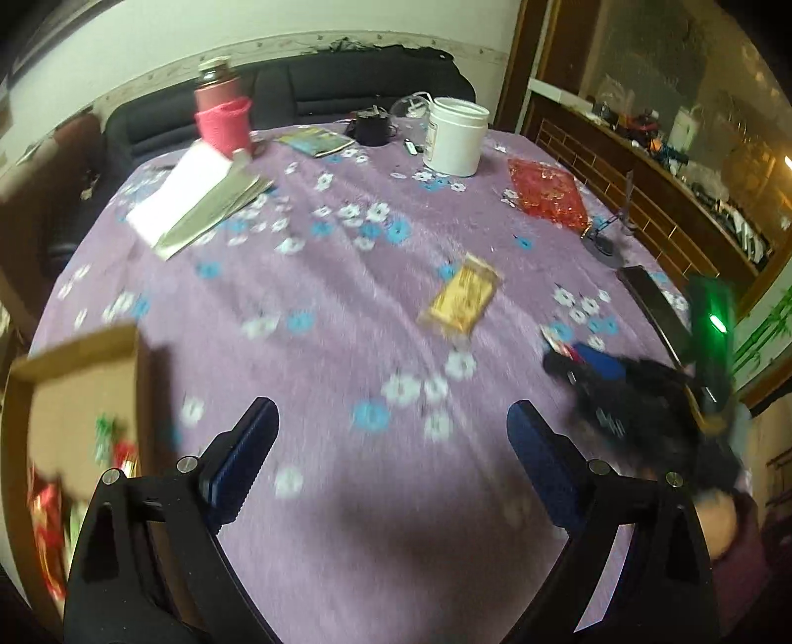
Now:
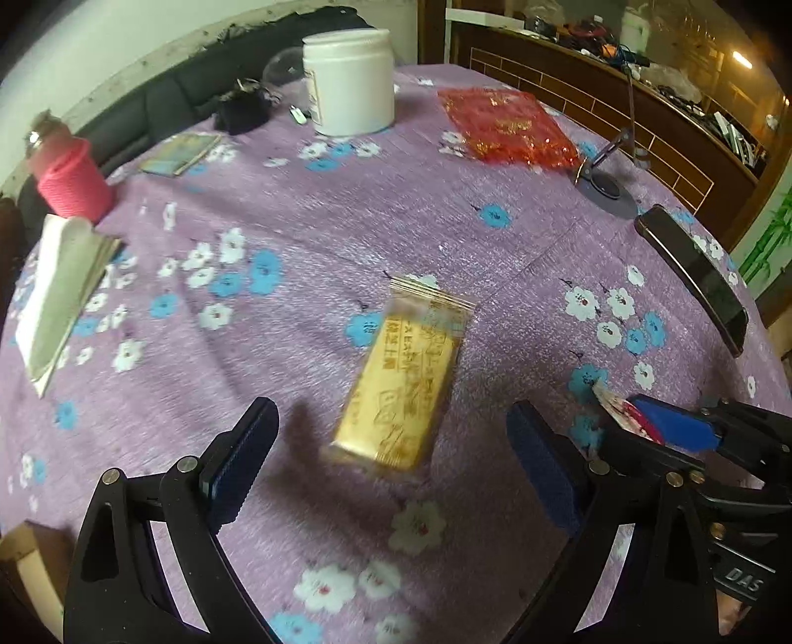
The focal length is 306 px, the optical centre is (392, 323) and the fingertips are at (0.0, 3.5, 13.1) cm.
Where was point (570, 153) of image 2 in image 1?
[583, 219]
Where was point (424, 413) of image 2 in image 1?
[475, 309]
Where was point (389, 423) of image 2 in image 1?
[457, 308]
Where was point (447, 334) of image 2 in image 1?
[490, 283]
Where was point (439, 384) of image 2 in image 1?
[483, 300]
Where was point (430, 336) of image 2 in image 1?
[482, 281]
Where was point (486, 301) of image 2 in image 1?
[510, 279]
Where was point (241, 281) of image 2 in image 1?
[381, 231]
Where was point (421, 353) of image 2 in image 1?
[477, 285]
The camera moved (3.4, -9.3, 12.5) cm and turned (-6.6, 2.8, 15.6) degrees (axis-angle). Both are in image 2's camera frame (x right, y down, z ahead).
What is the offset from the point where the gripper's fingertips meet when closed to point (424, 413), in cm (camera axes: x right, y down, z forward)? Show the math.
Match in image 1: (475, 309)
Lens distortion: small
Without the rotation = (475, 309) rotated by (6.6, -2.8, -15.6) degrees = (449, 254)
Disparity in y = 254 - 413 = -159 px
Pixels from centre = 254 - 323 = -69 px
Depth = (focal length * move down - pixels from centre * move ahead) / disparity = (306 * (-9.3) - (-69) * 12.5) / (-159) = (-2845.8 - (-862.5)) / (-159) = -1983.3 / (-159) = 12.5 cm
Right of the camera ~ 1.4 cm
Down from the camera ~ 3.8 cm
From the fingertips = (right, down, depth) - fingertips = (1.4, 3.8, 12.5) - (0.0, 3.5, 13.1) = (1.4, 0.3, -0.6) cm
Between the fingers? yes
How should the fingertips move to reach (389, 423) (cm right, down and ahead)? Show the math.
Match in image 1: (457, 308)
Lens distortion: small
Without the rotation = (457, 308) rotated by (6.6, -2.8, -15.6) degrees = (431, 258)
Disparity in y = 258 - 423 = -165 px
Pixels from centre = 258 - 323 = -65 px
Depth = (focal length * move down - pixels from centre * move ahead) / disparity = (306 * (-9.3) - (-65) * 12.5) / (-165) = (-2845.8 - (-812.5)) / (-165) = -2033.3 / (-165) = 12.3 cm
Right of the camera = (x - centre x) * depth / focal length = (389 - 392) * 12.3 / 306 = -0.1 cm
Down from the camera = (y - centre y) * depth / focal length = (423 - 323) * 12.3 / 306 = 4.0 cm
From the fingertips = (right, down, depth) - fingertips = (-0.1, 4.0, 12.3) - (0.0, 3.5, 13.1) = (-0.1, 0.5, -0.8) cm
Between the fingers? yes
